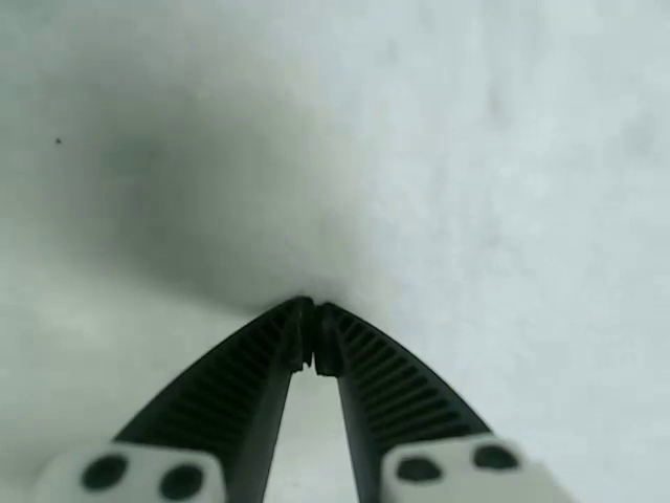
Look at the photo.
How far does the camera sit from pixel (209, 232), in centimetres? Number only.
13.8
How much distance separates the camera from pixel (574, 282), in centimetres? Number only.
14.5
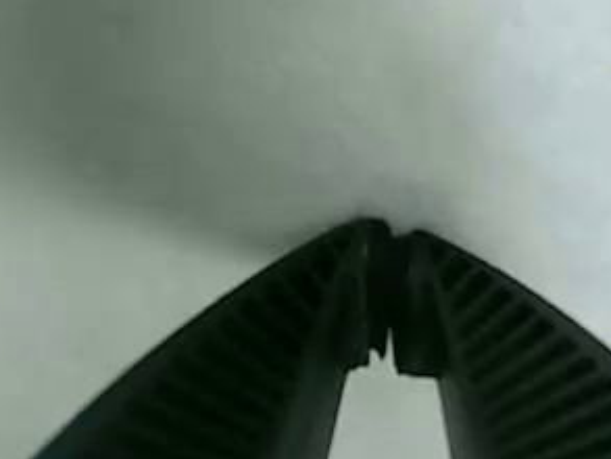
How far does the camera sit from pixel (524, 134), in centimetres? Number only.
13.6
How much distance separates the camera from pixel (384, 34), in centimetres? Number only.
12.4
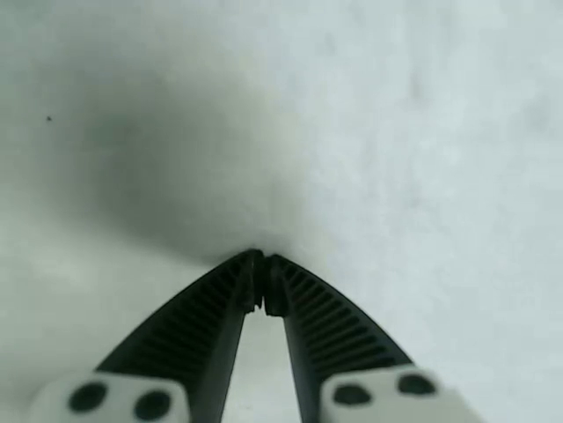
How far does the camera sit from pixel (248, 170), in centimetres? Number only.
13.2
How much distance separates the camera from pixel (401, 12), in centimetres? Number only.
10.9
